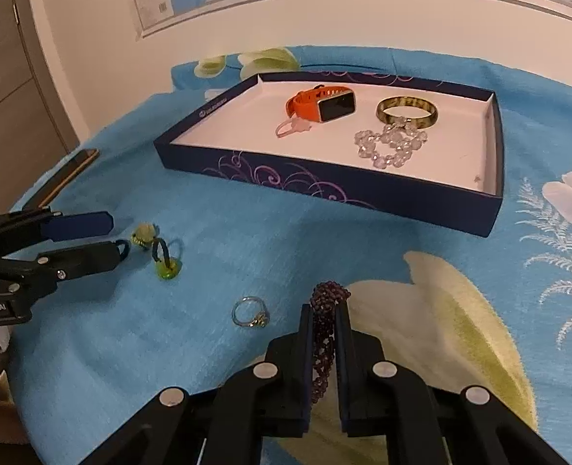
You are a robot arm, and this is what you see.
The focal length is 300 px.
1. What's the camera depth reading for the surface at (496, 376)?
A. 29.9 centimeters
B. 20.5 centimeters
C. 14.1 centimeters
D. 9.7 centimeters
D
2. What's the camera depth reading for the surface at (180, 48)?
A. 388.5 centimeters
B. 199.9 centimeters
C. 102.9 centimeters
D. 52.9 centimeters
D
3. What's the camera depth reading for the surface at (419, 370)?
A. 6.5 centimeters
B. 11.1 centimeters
B
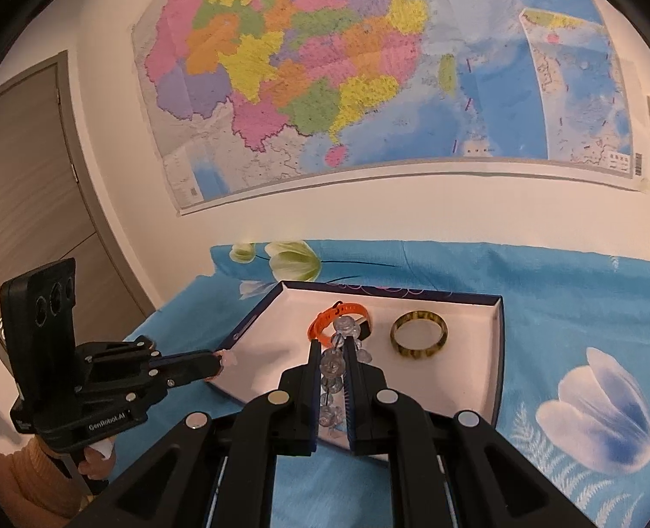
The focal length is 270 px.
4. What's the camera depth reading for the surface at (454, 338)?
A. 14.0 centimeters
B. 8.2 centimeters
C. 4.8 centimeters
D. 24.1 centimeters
D
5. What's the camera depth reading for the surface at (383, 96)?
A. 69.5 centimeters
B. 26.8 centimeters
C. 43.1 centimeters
B
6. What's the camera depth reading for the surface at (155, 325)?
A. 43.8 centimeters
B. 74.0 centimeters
A
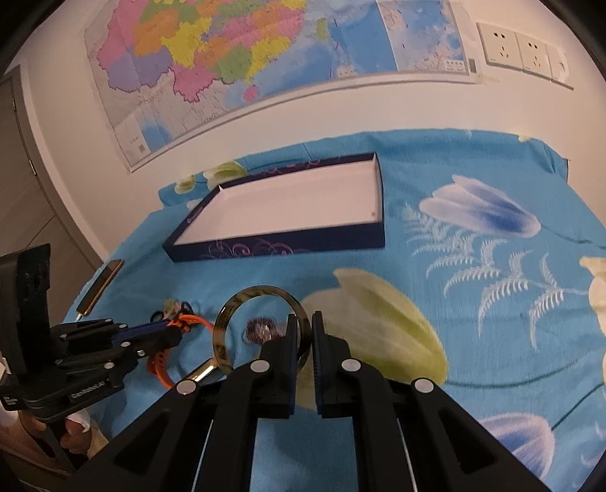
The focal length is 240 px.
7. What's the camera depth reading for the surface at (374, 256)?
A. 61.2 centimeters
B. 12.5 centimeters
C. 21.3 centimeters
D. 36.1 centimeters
C
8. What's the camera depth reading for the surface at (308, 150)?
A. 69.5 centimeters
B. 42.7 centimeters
B
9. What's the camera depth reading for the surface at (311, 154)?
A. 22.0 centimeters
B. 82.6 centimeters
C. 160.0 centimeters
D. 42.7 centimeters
D
